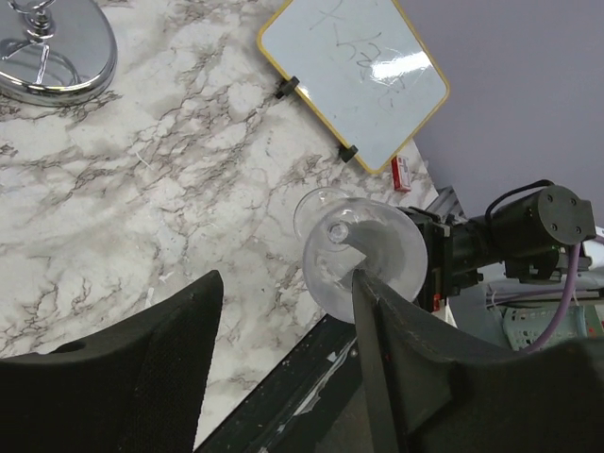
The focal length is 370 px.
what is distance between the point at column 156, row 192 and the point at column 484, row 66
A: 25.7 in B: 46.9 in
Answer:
A
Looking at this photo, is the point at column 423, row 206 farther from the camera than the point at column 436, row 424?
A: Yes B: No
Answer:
A
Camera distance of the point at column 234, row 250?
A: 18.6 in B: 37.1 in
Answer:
A
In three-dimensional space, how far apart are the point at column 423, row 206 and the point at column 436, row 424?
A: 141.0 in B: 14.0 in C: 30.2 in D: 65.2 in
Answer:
C
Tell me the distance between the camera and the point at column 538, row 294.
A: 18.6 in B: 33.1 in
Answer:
B
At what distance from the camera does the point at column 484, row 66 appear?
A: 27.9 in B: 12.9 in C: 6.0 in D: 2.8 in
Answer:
A
